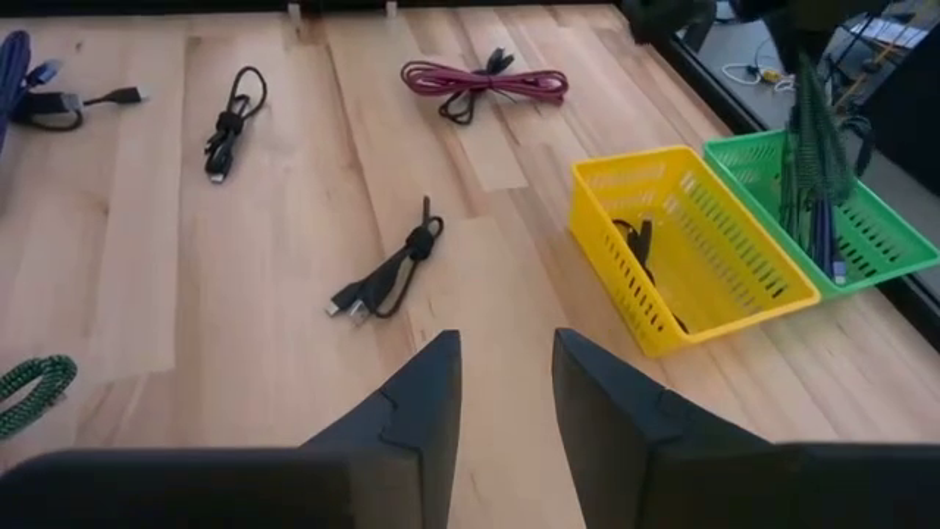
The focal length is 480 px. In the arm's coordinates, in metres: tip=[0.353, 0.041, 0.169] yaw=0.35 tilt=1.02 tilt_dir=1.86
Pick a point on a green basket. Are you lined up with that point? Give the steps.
Green basket: at (886, 250)
Spot straight below the gripper: (449, 509)
Error right in the picture ≈ 0.334 m
Error up in the picture ≈ 0.185 m
Picture right, in the arm's axes = (cos(yaw), sin(yaw)) = (cos(0.35), sin(0.35)) = (0.939, 0.343)
Picture up, in the arm's axes = (-sin(yaw), cos(yaw)) = (-0.343, 0.939)
Move = error right × picture right + error up × picture up = 0.334 × (0.939, 0.343) + 0.185 × (-0.343, 0.939) = (0.250, 0.288) m
Goal = tip + move = (0.353, 0.041) + (0.250, 0.288) = (0.603, 0.329) m
Distance to move = √(0.250² + 0.288²) = 0.381 m
Lined up (within 0.02 m)? 0.381 ≥ 0.02, so no
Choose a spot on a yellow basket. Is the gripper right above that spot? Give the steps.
Yellow basket: at (732, 284)
Spot straight below the gripper: (449, 509)
Error right in the picture ≈ 0.207 m
Error up in the picture ≈ 0.155 m
Picture right, in the arm's axes = (cos(yaw), sin(yaw)) = (cos(0.35), sin(0.35)) = (0.939, 0.343)
Picture up, in the arm's axes = (-sin(yaw), cos(yaw)) = (-0.343, 0.939)
Move = error right × picture right + error up × picture up = 0.207 × (0.939, 0.343) + 0.155 × (-0.343, 0.939) = (0.141, 0.217) m
Goal = tip + move = (0.353, 0.041) + (0.141, 0.217) = (0.494, 0.258) m
Distance to move = √(0.141² + 0.217²) = 0.259 m
Lined up (within 0.02 m)? 0.259 ≥ 0.02, so no
